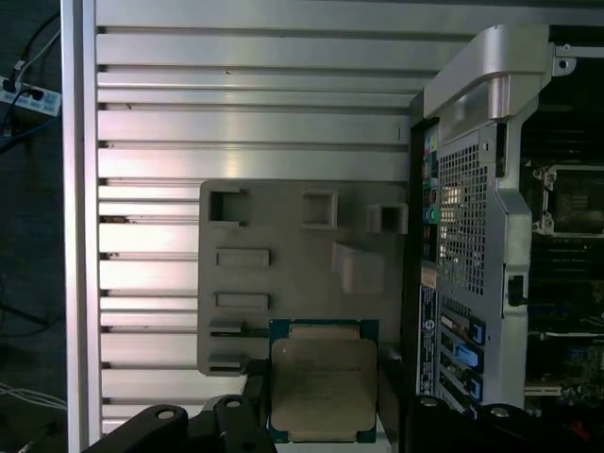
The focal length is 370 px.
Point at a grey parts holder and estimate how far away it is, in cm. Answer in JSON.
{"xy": [293, 249], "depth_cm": 39.3}
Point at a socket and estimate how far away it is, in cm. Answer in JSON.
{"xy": [49, 106], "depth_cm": 113.3}
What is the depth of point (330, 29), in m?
0.39
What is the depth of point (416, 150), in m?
0.38
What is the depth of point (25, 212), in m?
1.16
